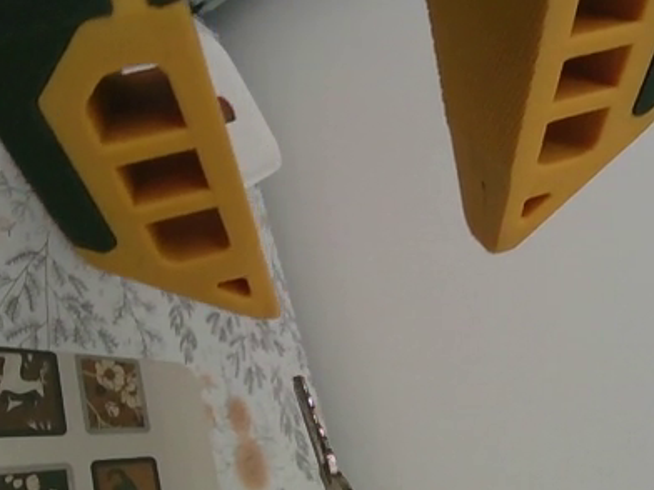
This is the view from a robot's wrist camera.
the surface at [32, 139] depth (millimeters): 80
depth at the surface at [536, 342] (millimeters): 579
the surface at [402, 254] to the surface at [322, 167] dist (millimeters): 142
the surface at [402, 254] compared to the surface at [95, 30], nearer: surface at [95, 30]
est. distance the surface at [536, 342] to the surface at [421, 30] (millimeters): 347
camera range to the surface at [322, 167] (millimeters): 733
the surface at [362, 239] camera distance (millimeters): 690
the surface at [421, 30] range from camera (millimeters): 704
